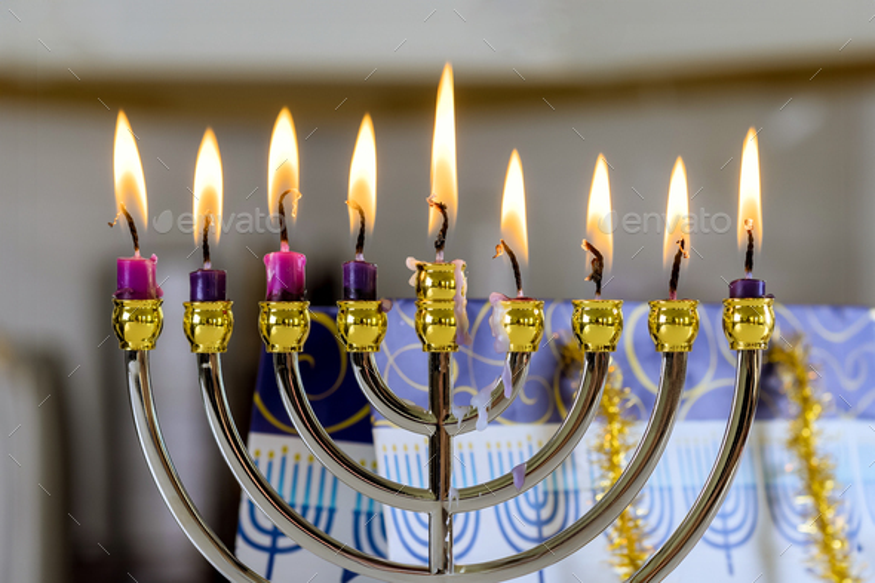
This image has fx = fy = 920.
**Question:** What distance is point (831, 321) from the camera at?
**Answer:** Approximately 39.2 cm.

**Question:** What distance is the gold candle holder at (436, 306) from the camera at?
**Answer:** Approximately 25.9 cm.

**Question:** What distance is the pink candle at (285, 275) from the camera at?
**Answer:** Approximately 26.4 cm.

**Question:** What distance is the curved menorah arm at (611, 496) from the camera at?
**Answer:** Approximately 27.7 cm.

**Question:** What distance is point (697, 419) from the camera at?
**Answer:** Approximately 37.6 cm.

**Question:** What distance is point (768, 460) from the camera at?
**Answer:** Approximately 37.5 cm.

